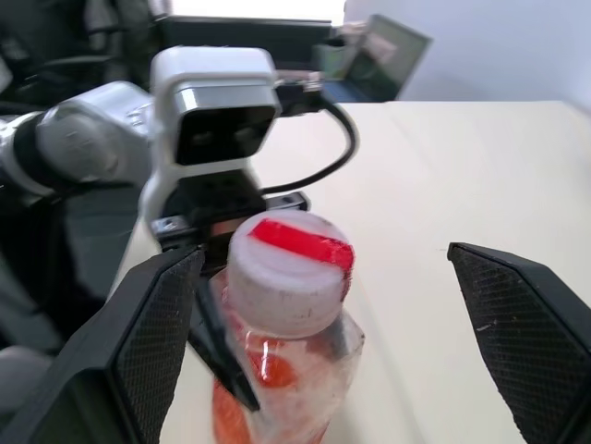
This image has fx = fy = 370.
Input: Which is the more distant of pixel column 507, row 370 and pixel column 111, row 142?
Output: pixel column 111, row 142
Input: How much extra distance from the camera does pixel column 187, row 162 have compared with pixel column 295, row 346? Roughly is fine.
Output: 0.05 metres
Input: Range to pixel column 223, row 367? Roughly is fine.
Output: 0.13 metres
Input: Report the depth value at pixel column 119, row 141. Roughly is fine.
Output: 0.24 metres
Input: Now find how far pixel column 187, row 162 is from pixel column 507, row 370. Roughly is fine.
Output: 0.15 metres
Input: How far does pixel column 128, row 105 lie from the point of view of this shot? Roughly is fine.
Output: 0.25 metres
